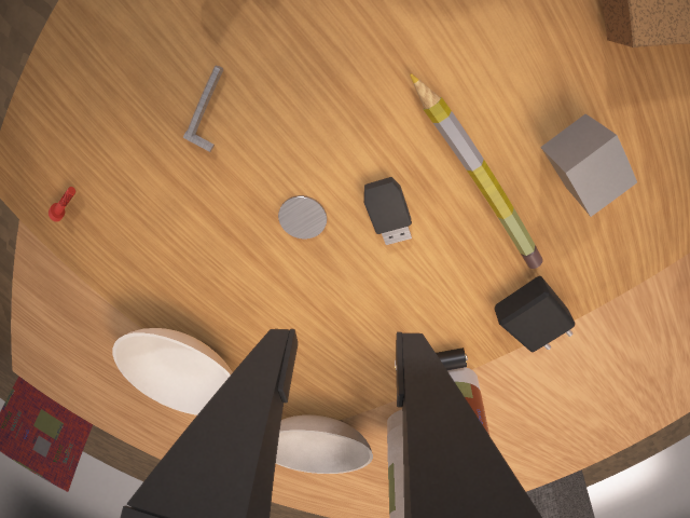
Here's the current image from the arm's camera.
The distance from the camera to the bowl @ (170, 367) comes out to 28.7 centimeters.
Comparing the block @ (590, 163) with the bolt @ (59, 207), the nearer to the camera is the block.
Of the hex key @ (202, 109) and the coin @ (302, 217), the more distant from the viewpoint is the coin.
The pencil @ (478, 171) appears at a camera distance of 16.2 centimeters.
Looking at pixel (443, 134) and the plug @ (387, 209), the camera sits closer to pixel (443, 134).
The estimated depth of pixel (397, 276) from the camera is 21.6 centimeters.
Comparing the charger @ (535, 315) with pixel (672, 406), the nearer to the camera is the charger @ (535, 315).
